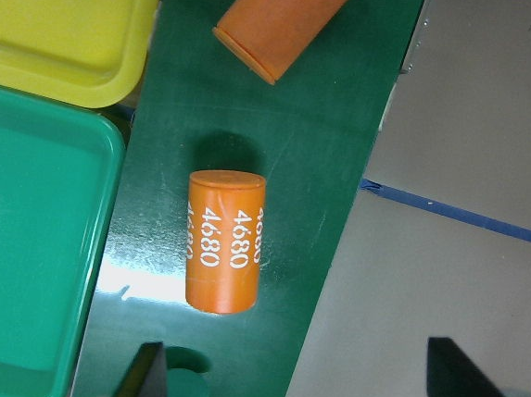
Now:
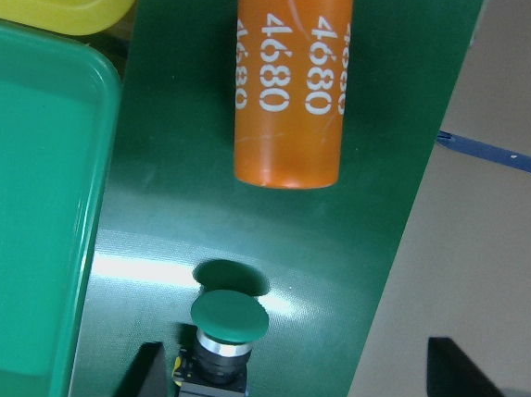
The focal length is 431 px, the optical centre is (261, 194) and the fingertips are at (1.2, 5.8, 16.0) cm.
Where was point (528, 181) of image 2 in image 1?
[442, 222]
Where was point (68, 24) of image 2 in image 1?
[86, 100]
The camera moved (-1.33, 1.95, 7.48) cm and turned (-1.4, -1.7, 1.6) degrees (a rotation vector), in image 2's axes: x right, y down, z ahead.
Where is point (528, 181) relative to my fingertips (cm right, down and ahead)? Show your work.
In image 1: (442, 222)
Lens distortion: small
Corrected for the turn = (442, 222) rotated by (1.4, 1.7, -1.6) degrees = (458, 206)
Parallax in x = 458 - 528 = -70 px
Pixels from centre = 458 - 261 = 197 px
Depth = (focal length · move right - pixels from centre · move ahead) / parallax = (431 · (-1.33) - 197 · 7.48) / (-70) = (-573.23 - 1473.56) / (-70) = -2046.79 / (-70) = 29.2 cm
Right of the camera = (x - centre x) · depth / focal length = (528 - 261) · 29.2 / 431 = 18.1 cm
Down from the camera = (y - centre y) · depth / focal length = (181 - 194) · 29.2 / 431 = -0.9 cm
From the fingertips = (right, down, depth) - fingertips = (18.1, -0.9, 29.2) - (1.2, 5.8, 16.0) = (16.9, -6.7, 13.2) cm
If I closed now, would that point be between the fingertips? no
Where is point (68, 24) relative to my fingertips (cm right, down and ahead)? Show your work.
In image 1: (86, 100)
Lens distortion: small
Corrected for the turn = (86, 100) rotated by (1.4, 1.7, -1.6) degrees = (97, 95)
Parallax in y = 95 - 24 = 71 px
Pixels from centre = 95 - 194 = -99 px
Depth = (focal length · move down - pixels from centre · move ahead) / parallax = (431 · 1.95 - (-99) · 7.48) / 71 = (840.45 - (-740.52)) / 71 = 1580.97 / 71 = 22.3 cm
Right of the camera = (x - centre x) · depth / focal length = (68 - 261) · 22.3 / 431 = -10.0 cm
Down from the camera = (y - centre y) · depth / focal length = (24 - 194) · 22.3 / 431 = -8.8 cm
From the fingertips = (right, down, depth) - fingertips = (-10.0, -8.8, 22.3) - (1.2, 5.8, 16.0) = (-11.2, -14.6, 6.3) cm
If I closed now, would that point be between the fingertips? no
